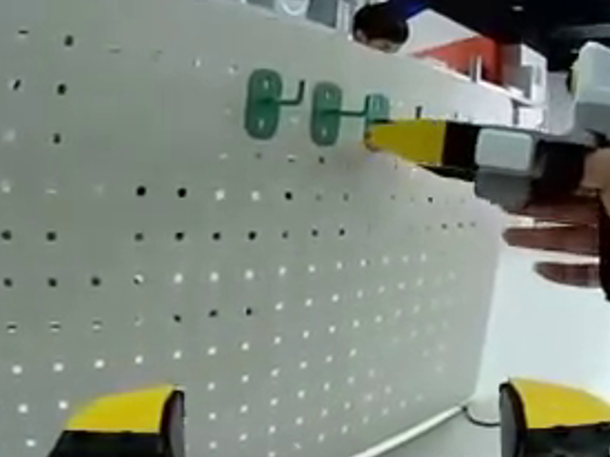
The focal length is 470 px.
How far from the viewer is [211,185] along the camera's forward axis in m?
0.280

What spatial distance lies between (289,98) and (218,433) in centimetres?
24.1

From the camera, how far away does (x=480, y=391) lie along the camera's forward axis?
0.566m

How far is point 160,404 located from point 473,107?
1.374ft

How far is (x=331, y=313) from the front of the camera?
0.359 metres

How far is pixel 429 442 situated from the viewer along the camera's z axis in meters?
0.453

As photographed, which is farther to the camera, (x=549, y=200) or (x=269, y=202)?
(x=269, y=202)

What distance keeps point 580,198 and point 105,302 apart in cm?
29.0

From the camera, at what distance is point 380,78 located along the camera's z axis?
1.139 feet

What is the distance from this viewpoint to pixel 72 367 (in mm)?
244

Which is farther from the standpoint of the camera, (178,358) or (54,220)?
(178,358)

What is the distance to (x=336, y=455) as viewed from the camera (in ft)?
1.305

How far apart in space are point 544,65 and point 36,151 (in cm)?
541.4

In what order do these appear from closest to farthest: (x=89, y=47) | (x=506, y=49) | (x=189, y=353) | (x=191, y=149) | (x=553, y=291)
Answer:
1. (x=89, y=47)
2. (x=191, y=149)
3. (x=189, y=353)
4. (x=553, y=291)
5. (x=506, y=49)

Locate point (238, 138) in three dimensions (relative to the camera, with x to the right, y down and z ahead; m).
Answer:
(-0.042, -0.055, 0.285)

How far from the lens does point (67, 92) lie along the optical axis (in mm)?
217

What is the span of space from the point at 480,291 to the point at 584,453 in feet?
1.471

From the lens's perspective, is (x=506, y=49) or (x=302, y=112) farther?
(x=506, y=49)

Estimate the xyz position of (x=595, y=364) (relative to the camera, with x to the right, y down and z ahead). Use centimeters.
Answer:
(45.1, 23.1, 62.0)

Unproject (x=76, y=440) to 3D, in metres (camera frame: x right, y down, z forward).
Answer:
(-0.045, 0.043, 0.078)

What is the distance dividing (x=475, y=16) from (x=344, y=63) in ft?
14.286

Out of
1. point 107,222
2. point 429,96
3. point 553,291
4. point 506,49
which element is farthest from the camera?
point 506,49

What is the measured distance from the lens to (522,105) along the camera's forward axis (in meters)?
4.028
